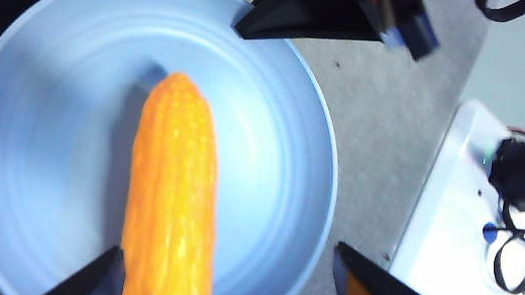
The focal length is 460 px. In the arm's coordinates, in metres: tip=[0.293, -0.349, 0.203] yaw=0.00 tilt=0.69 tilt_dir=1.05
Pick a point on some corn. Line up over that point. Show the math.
Corn: at (168, 227)
Going straight down, the gripper lands at: (152, 256)
Gap right in the picture ≈ 0.006 m
Gap up in the picture ≈ 0.013 m
Picture right, in the arm's axes = (cos(yaw), sin(yaw)) = (cos(0.00), sin(0.00)) = (1.000, 0.000)
Picture up, in the arm's axes = (-sin(yaw), cos(yaw)) = (0.000, 1.000)
Move = gap right * picture right + gap up * picture up = 0.006 * (1.000, 0.000) + 0.013 * (0.000, 1.000) = (0.006, 0.013) m
Goal = tip + move = (0.293, -0.349) + (0.006, 0.013) = (0.299, -0.336) m
Length of the move = sqrt(0.006^2 + 0.013^2) = 0.014 m
Lined up already (within 0.02 m)? 0.014 < 0.02, so yes
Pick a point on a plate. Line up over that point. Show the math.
Plate: at (41, 106)
Going straight down, the gripper lands at: (152, 256)
Gap right in the picture ≈ -0.053 m
Gap up in the picture ≈ 0.079 m
Picture right, in the arm's axes = (cos(yaw), sin(yaw)) = (cos(0.00), sin(0.00)) = (1.000, 0.000)
Picture up, in the arm's axes = (-sin(yaw), cos(yaw)) = (0.000, 1.000)
Move = gap right * picture right + gap up * picture up = -0.053 * (1.000, 0.000) + 0.079 * (0.000, 1.000) = (-0.053, 0.079) m
Goal = tip + move = (0.293, -0.349) + (-0.053, 0.079) = (0.240, -0.270) m
Length of the move = sqrt((-0.053)^2 + 0.079^2) = 0.095 m
Lined up already (within 0.02 m)? 0.095 >= 0.02, so no
